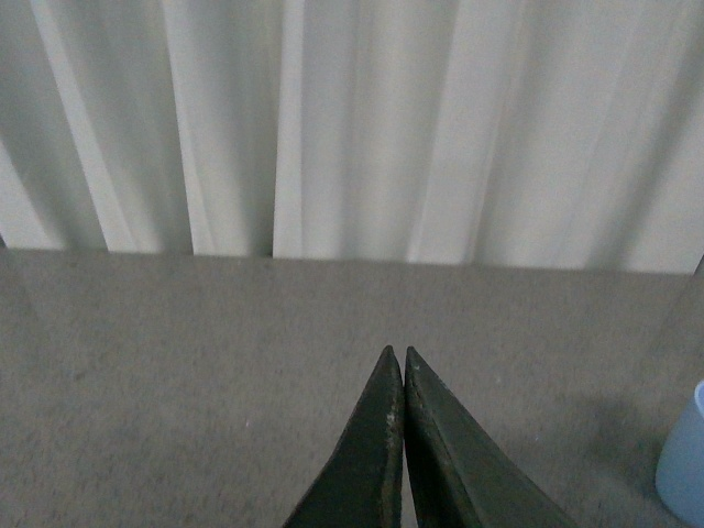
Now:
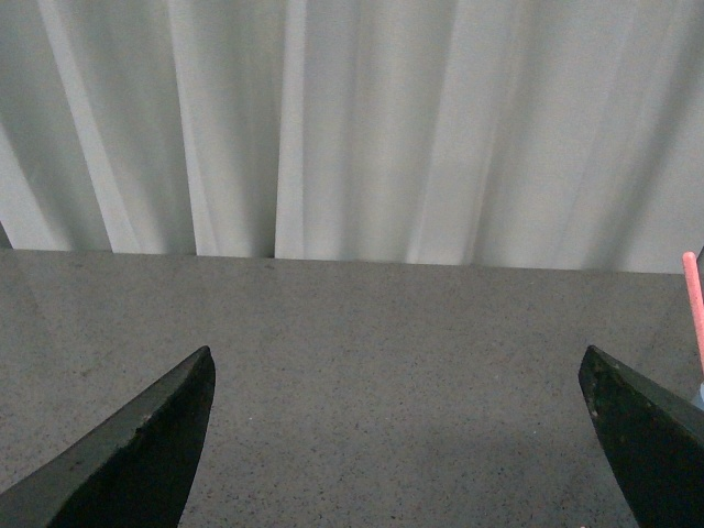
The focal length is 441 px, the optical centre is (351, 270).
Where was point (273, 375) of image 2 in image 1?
[270, 378]
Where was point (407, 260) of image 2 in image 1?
[407, 259]
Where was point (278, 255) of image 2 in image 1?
[276, 254]
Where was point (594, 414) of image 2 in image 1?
on the gripper
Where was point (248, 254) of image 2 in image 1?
[245, 253]
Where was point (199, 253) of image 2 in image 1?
[196, 252]
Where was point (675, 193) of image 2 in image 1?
[680, 192]
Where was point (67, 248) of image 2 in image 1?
[61, 246]
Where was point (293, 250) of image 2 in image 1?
[291, 249]
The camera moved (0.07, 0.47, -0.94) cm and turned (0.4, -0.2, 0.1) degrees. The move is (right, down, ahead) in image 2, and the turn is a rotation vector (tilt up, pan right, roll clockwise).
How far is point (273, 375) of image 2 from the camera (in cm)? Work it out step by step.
Match in image 1: (270, 378)
Lens distortion: small
With the camera's turn undone = (270, 378) rotated by (-0.4, 0.2, -0.1) degrees = (272, 381)
Parallax in y = 381 - 375 = 6 px, too small to triangulate
Depth ~ 46.7 cm
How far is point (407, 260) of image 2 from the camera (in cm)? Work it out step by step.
Match in image 1: (407, 259)
Lens distortion: small
With the camera's turn undone = (407, 259) rotated by (-0.4, 0.2, -0.1) degrees = (409, 262)
Parallax in x = 409 - 407 = 2 px, too small to triangulate
Depth ~ 68.6 cm
